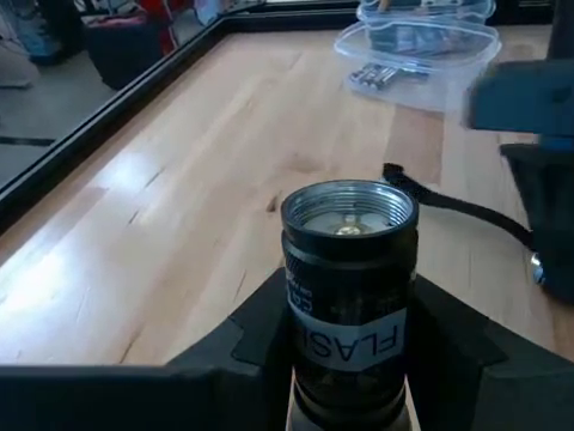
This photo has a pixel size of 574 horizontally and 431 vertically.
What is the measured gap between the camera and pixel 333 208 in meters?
0.09

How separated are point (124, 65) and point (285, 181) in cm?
235.2

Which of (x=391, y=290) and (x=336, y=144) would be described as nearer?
(x=391, y=290)

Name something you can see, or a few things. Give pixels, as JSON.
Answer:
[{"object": "clear tub", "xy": [417, 48]}, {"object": "black cord", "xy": [462, 210]}]

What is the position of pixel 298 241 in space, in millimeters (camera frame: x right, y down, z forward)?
(2, 5, 72)

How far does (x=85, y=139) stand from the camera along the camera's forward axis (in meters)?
0.37

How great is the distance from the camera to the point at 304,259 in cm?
7.3

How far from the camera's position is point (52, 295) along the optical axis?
0.24 meters

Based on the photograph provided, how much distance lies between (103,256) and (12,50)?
3.64 metres

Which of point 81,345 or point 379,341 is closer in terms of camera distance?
point 379,341

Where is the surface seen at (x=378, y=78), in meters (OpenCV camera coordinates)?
(0.087, -0.130, 0.364)

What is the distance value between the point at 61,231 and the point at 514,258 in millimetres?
309

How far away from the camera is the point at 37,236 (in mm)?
293

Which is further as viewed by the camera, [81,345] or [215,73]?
[215,73]

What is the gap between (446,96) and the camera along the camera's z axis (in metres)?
0.34

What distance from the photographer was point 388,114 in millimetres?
353

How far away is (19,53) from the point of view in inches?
120.03

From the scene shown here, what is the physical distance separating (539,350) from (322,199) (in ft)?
0.17
